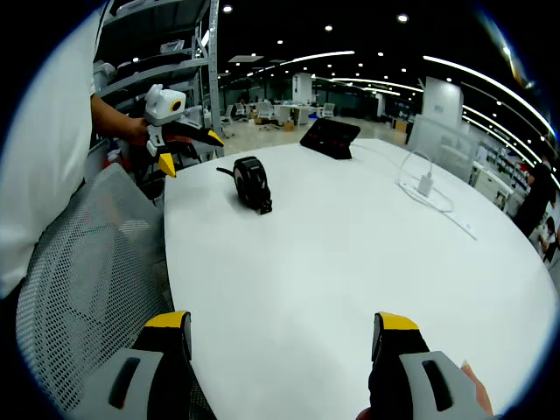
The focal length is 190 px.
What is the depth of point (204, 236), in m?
0.283
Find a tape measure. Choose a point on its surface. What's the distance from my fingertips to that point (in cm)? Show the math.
Where the fingertips would meet: pixel (287, 307), depth ≈ 12.5 cm
Tape measure: pixel (253, 184), depth ≈ 31.5 cm
Ahead = object depth − fingertip depth = 31.5 − 12.5 = 19.0 cm
Right of the fingertips ≈ -5.4 cm
Down from the fingertips ≈ -13.0 cm
Straight-line distance = √(ahead² + right² + down²) = √(19.0² + (-5.4)² + (-13.0)²) = 23.6 cm
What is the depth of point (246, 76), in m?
4.448
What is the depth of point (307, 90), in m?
4.726
